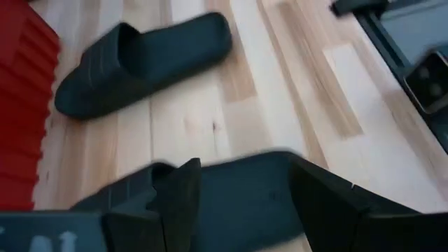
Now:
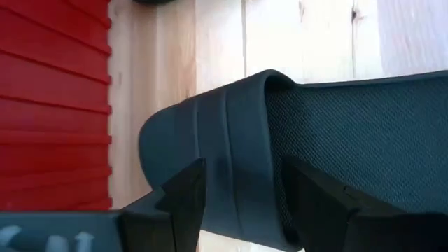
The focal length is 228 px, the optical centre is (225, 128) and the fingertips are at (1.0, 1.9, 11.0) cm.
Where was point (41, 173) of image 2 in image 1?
out of view
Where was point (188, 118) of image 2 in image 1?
[105, 199]
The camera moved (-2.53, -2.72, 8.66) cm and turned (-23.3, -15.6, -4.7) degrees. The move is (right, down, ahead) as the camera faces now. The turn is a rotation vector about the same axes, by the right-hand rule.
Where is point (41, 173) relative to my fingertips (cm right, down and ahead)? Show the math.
In image 1: out of view, so can't triangulate
Depth by eye ≈ 16.8 cm
Right of the camera ≈ -13.8 cm
Down from the camera ≈ 3.3 cm
From the fingertips = (right, down, depth) − fingertips = (-13.8, 3.3, 16.8) − (1.0, 1.9, 11.0) = (-14.8, 1.4, 5.8) cm
Would the fingertips close on that exact spot? no
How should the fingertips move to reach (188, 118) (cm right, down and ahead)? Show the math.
In image 1: (105, 199)
Lens distortion: small, but there's too little parallax to triangulate reliably
Depth by eye ≈ 14.8 cm
Right of the camera = (x − centre x) × depth / focal length = (188 − 225) × 14.8 / 228 = -2.4 cm
Down from the camera = (y − centre y) × depth / focal length = (118 − 128) × 14.8 / 228 = -0.6 cm
From the fingertips = (right, down, depth) − fingertips = (-2.4, -0.6, 14.8) − (1.0, 1.9, 11.0) = (-3.4, -2.5, 3.8) cm
Would the fingertips close on that exact spot? no
